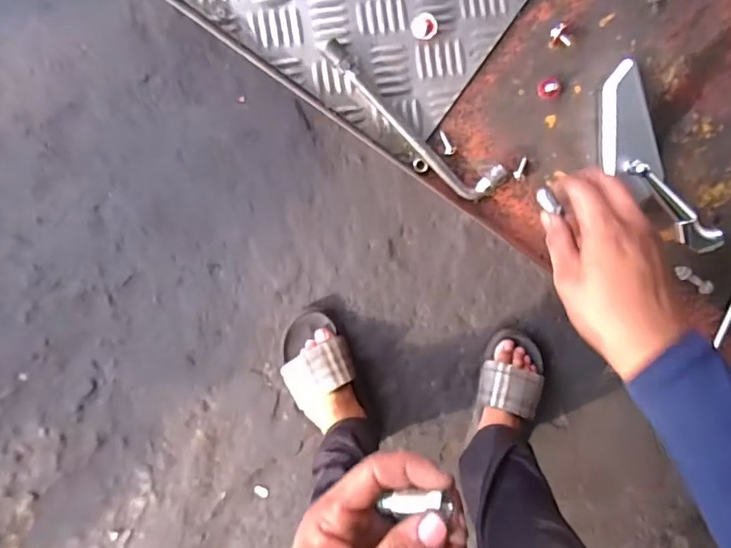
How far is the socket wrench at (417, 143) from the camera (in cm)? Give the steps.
Opposite edges: (321, 52), (498, 186)
Real span across the view ≈ 18.3 cm
Span in pixels = sqrt((498 - 321)^2 + (186 - 52)^2) = 222 px
Focal length ≈ 510 px
Depth = focal length * real span / span in pixels = 510 * 18.3 / 222 = 42.0 cm
